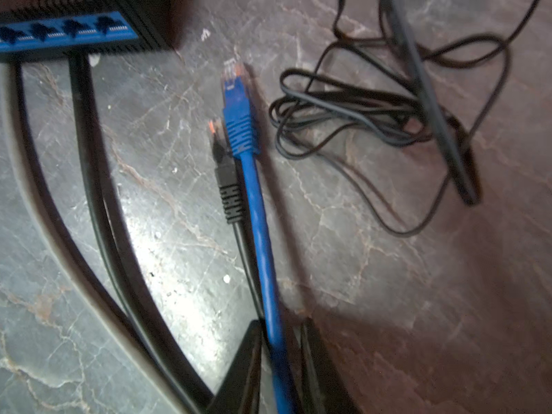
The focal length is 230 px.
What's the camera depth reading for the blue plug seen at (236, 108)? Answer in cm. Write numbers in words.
ten centimetres

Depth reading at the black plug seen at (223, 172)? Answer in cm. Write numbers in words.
ten centimetres

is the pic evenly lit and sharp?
No, it's a bit soft, with glare on the left side of the surface and a darker lower right.

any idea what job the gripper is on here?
It looks like it's handling network cables, possibly to plug one into the networking device.

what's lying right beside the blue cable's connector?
A black cable's connector is lying right next to it.

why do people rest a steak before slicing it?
Resting helps the meat hold on to its juices, so less runs out when you cut it.

